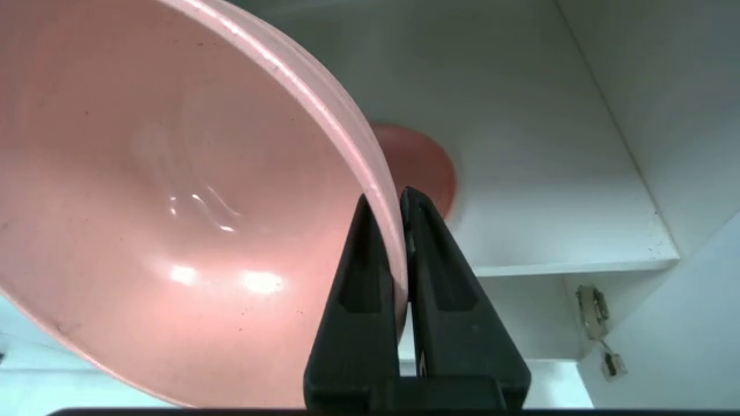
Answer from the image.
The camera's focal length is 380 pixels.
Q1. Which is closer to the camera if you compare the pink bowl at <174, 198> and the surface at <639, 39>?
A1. The pink bowl at <174, 198>

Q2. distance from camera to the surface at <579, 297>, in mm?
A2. About 452 mm

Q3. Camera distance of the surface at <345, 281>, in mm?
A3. About 83 mm

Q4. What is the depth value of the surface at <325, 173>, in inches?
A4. About 5.4 in

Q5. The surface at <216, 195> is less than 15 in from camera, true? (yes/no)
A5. Yes

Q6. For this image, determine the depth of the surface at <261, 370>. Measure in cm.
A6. About 14.7 cm

